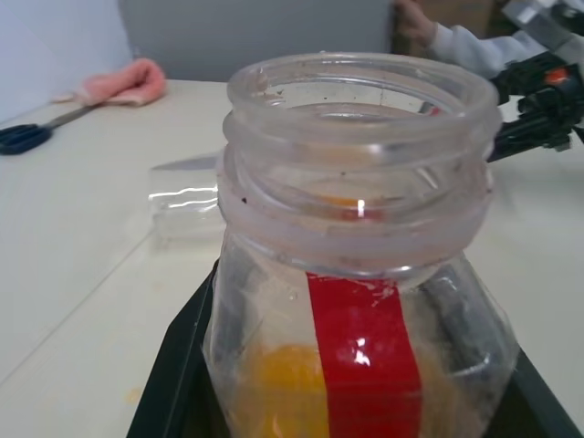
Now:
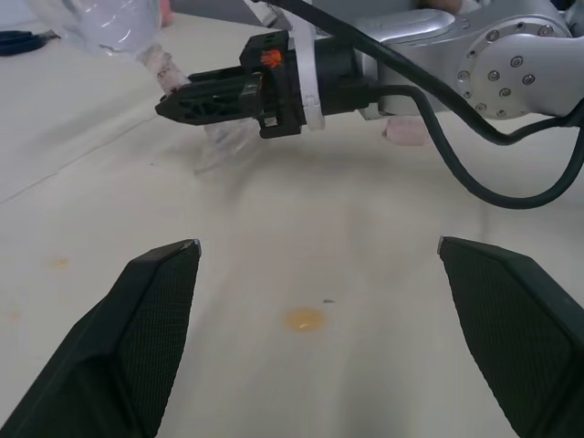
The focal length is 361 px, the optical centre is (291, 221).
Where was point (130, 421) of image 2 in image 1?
on the gripper
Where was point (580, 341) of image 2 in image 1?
on the gripper
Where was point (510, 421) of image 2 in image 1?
on the gripper
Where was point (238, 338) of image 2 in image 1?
out of view
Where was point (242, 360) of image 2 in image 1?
out of view
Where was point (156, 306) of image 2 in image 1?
on the gripper
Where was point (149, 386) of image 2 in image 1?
on the gripper
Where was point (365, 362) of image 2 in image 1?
out of view
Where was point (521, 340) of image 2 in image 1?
on the gripper
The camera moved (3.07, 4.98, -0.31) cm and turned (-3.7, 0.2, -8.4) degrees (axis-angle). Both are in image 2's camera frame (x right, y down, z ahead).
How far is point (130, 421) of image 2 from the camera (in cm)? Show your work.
Match in image 1: it moves with the camera, so can't triangulate
Depth by eye ≈ 6.4 cm
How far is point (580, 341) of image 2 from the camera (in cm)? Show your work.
Match in image 1: it moves with the camera, so can't triangulate
Depth by eye ≈ 5.7 cm
